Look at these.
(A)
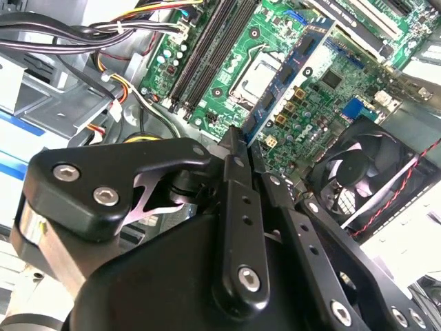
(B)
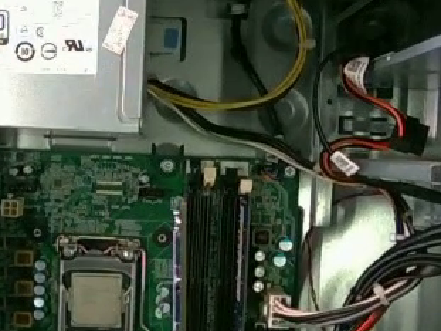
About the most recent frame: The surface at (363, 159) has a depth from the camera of 27.6 centimeters.
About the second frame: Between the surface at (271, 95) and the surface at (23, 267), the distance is 17.5 centimeters.
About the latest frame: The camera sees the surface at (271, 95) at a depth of 30.6 centimeters.
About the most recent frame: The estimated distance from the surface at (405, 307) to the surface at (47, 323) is 22.5 centimeters.
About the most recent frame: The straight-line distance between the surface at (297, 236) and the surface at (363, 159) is 8.6 centimeters.
